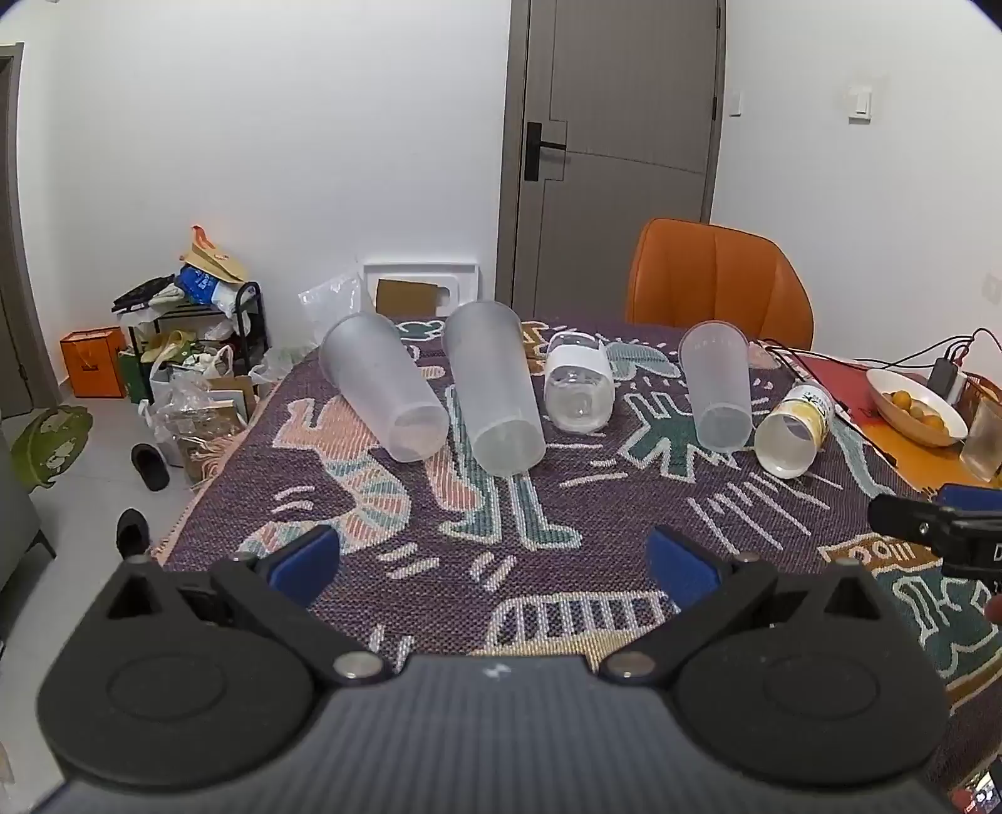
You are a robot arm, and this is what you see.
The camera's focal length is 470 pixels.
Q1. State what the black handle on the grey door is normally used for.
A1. Opening and closing the door.

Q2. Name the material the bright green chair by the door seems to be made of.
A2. The chair is orange, not green; it looks like leather.

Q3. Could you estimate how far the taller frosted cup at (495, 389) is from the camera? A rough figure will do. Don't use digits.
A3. thirty-six centimetres

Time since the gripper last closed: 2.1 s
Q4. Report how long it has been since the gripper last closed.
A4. 2.1 s

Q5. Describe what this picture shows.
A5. A gripper faces a table covered with a patterned cloth, where several clear and frosted cups lie in a row, with a chair, a door and a cluttered shelf behind.

